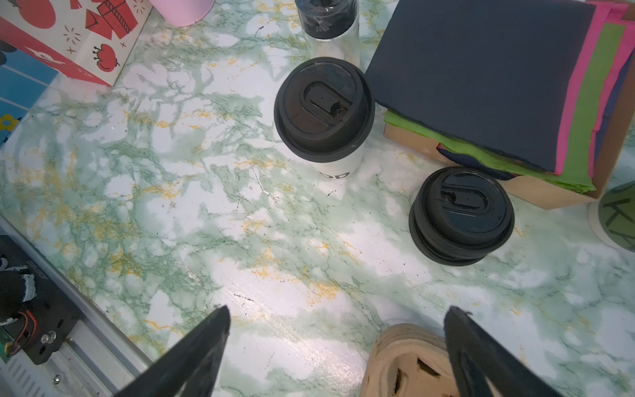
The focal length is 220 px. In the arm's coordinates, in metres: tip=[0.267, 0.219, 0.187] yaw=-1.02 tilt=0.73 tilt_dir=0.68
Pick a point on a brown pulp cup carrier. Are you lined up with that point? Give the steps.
Brown pulp cup carrier: at (405, 364)
Spot straight below the gripper: (349, 277)
Offset right in the image: about 0.051 m
Offset up in the image: about -0.068 m
Image right, in the arm's axes = (cos(yaw), sin(yaw)) = (cos(-1.02), sin(-1.02)) = (0.523, -0.852)
Image up, in the arm's axes = (-sin(yaw), cos(yaw)) = (0.852, 0.523)
Move = offset right * image right + offset up * image up = 0.051 * (0.523, -0.852) + (-0.068) * (0.852, 0.523) = (-0.031, -0.079) m
New position = tip + move = (0.267, 0.219) + (-0.031, -0.079) = (0.236, 0.140) m
Length of the move = sqrt((-0.031)^2 + (-0.079)^2) = 0.085 m
Lined up (within 0.02 m)? 0.085 >= 0.02, so no
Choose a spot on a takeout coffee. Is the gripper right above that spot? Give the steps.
Takeout coffee: at (324, 113)
Spot straight below the gripper: (349, 277)
Offset right in the image: about -0.012 m
Offset up in the image: about 0.126 m
Image right, in the arm's axes = (cos(yaw), sin(yaw)) = (cos(-1.02), sin(-1.02)) = (0.523, -0.852)
Image up, in the arm's axes = (-sin(yaw), cos(yaw)) = (0.852, 0.523)
Move = offset right * image right + offset up * image up = -0.012 * (0.523, -0.852) + 0.126 * (0.852, 0.523) = (0.101, 0.076) m
New position = tip + move = (0.267, 0.219) + (0.101, 0.076) = (0.368, 0.295) m
Length of the move = sqrt(0.101^2 + 0.076^2) = 0.126 m
Lined up (within 0.02 m)? 0.126 >= 0.02, so no
